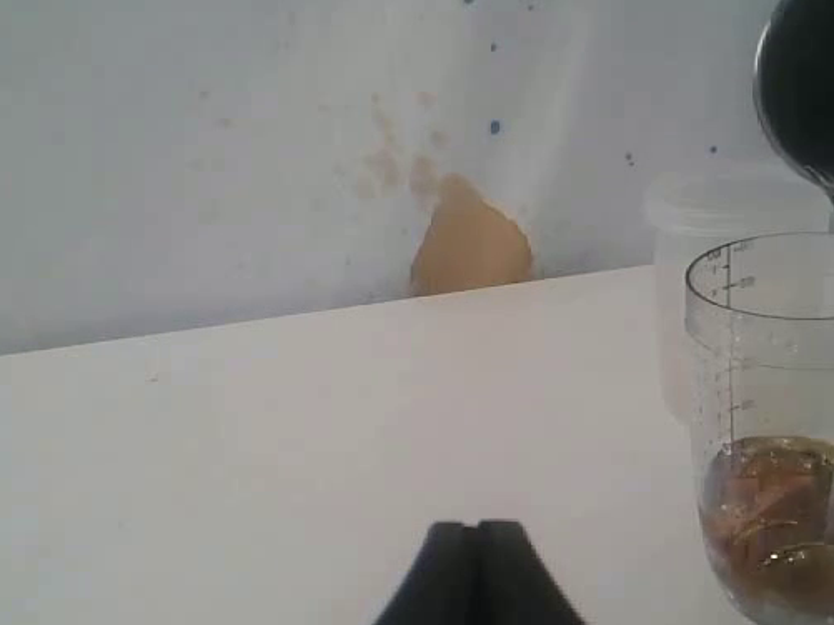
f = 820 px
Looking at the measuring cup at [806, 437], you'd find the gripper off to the left in this shot.
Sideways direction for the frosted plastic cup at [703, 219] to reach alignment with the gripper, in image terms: left.
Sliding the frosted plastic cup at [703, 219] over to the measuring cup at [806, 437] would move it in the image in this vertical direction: down.
